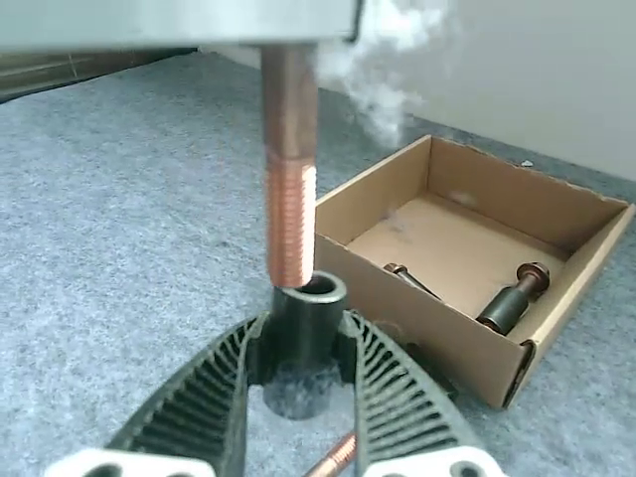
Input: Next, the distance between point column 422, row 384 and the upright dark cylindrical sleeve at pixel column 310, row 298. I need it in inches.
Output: 1.2 inches.
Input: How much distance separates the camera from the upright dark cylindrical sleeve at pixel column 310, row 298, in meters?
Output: 0.099 meters.
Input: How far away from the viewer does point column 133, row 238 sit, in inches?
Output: 13.2 inches.
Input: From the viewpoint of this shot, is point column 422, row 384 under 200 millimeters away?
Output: Yep.
